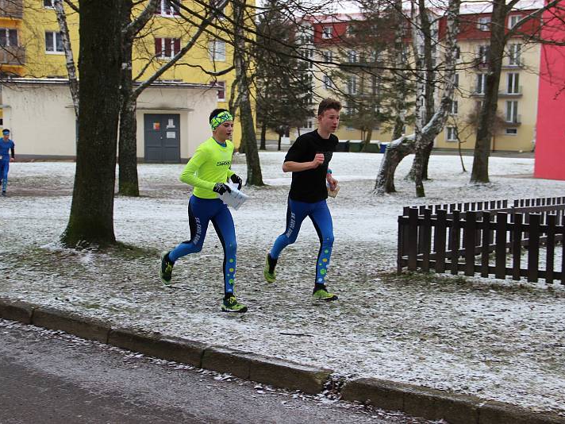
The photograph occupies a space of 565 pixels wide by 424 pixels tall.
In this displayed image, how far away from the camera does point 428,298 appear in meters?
7.91

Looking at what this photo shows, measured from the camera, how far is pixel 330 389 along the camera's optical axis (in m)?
5.22

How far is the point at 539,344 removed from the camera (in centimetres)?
610

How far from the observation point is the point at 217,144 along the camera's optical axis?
7.26m

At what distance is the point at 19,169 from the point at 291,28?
2136 centimetres

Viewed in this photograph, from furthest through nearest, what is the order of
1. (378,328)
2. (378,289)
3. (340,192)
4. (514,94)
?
(514,94), (340,192), (378,289), (378,328)

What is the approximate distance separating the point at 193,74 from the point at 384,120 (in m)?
16.0

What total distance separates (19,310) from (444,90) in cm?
1690

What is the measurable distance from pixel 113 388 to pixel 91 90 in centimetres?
557

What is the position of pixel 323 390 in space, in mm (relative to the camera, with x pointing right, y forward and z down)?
(294, 5232, 1283)

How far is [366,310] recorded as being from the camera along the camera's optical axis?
7321 millimetres

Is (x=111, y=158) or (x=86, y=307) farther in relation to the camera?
(x=111, y=158)

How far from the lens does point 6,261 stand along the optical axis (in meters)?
9.64

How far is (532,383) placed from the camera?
5067 millimetres

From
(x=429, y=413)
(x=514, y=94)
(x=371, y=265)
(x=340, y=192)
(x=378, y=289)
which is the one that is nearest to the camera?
(x=429, y=413)

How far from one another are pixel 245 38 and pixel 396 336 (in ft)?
17.1

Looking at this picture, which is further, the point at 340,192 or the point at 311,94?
the point at 340,192

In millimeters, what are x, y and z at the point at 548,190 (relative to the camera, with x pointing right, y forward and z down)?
(9678, 26338, -793)

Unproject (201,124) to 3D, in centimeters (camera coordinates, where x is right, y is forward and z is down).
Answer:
(-442, 3951, -476)

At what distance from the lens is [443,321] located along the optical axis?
6909 mm

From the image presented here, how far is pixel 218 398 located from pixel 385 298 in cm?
323

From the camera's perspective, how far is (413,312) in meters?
7.24

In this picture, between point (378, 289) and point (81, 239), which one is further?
point (81, 239)
